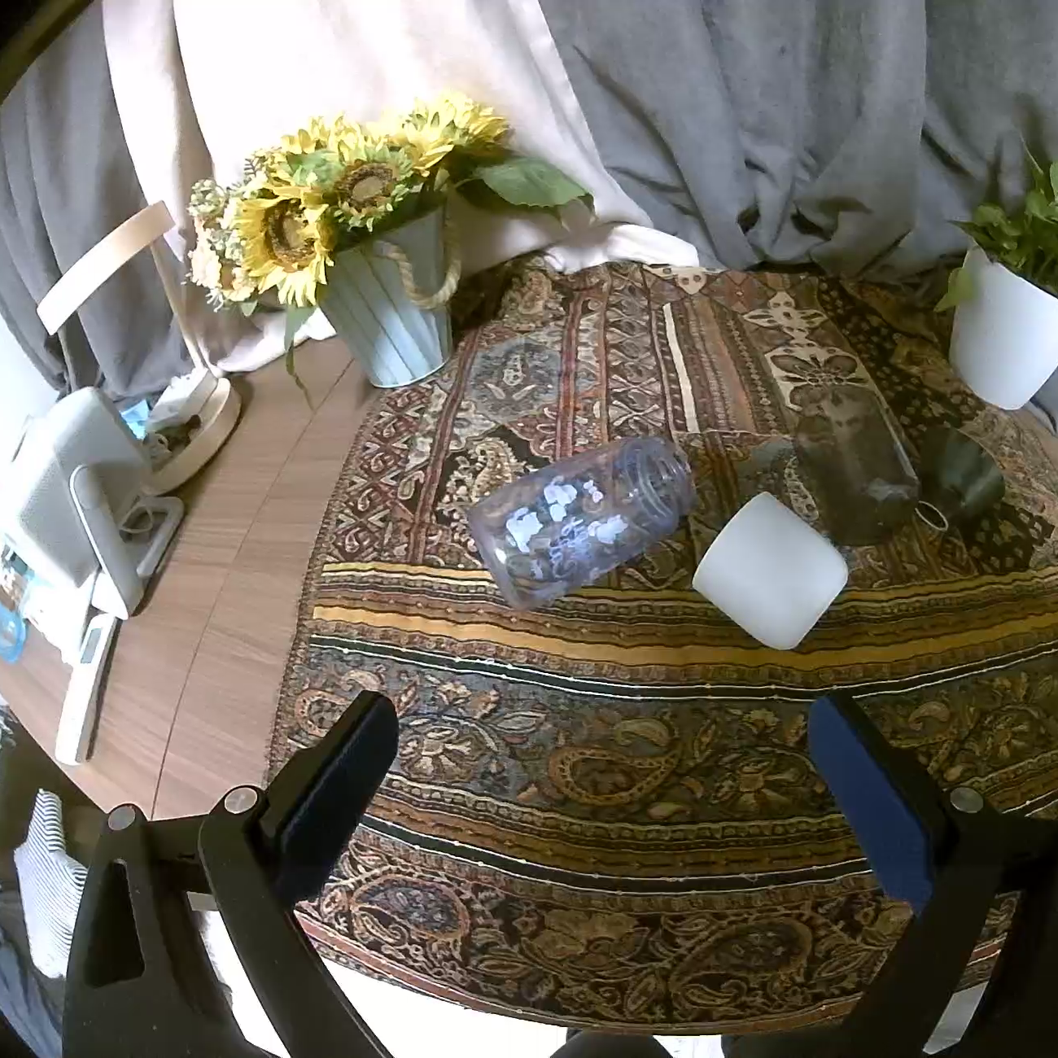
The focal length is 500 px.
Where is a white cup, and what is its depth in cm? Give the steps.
Position in the image: (769, 570)
Edges: (733, 620), (810, 526)
Size in the image = √((810 - 733)² + (620 - 526)²) = 122 px
Real size ≈ 6.3 cm
Distance = focal length × real size / size in the image = 500 × 6.3 / 122 = 25.8 cm
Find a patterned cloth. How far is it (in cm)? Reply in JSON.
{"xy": [601, 832], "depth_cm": 22.1}
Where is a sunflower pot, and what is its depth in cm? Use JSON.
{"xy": [394, 325], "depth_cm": 38.2}
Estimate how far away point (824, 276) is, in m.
0.47
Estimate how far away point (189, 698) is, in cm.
27.0
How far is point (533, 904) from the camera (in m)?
0.20
